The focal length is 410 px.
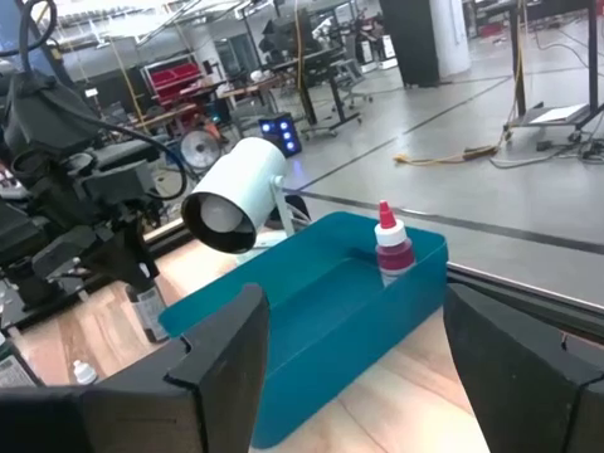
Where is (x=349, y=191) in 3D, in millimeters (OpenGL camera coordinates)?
(375, 274, -3240)

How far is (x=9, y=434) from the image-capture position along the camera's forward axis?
3.7 centimetres

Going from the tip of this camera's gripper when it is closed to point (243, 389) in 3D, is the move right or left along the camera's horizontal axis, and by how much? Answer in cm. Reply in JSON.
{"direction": "left", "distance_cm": 2.7}

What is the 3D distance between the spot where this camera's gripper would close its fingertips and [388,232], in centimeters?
27.0

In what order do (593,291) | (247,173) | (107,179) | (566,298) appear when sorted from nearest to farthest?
(566,298) < (107,179) < (247,173) < (593,291)

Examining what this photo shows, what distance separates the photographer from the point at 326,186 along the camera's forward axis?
11.564ft

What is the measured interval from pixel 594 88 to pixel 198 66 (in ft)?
10.72

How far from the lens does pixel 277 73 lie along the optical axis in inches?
158.10

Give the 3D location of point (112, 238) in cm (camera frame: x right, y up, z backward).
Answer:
(-20.1, -1.3, -44.0)

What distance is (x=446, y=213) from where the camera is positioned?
2.48m

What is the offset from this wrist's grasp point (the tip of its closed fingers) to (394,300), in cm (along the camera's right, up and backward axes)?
(6.6, -4.5, -24.7)

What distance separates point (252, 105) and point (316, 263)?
3874 mm

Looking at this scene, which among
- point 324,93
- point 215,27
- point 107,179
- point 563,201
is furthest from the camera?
point 324,93

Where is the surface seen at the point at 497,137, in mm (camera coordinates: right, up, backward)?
(1613, 732, -3298)

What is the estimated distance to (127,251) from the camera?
46.5 centimetres

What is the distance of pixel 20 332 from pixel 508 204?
2386mm

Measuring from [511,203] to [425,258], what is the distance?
89.79 inches

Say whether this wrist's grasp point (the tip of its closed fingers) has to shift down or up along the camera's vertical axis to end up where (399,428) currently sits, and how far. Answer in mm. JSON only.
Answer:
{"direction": "down", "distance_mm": 132}

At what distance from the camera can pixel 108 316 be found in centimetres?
61.0

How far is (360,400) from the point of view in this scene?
333mm

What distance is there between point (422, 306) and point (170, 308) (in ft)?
0.83

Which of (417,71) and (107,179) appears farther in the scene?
(417,71)

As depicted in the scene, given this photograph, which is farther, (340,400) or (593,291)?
(593,291)

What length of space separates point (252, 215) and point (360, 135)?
372.2 centimetres

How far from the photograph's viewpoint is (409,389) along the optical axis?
0.33m

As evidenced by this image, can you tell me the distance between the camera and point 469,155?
311.1 centimetres

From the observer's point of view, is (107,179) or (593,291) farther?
(593,291)
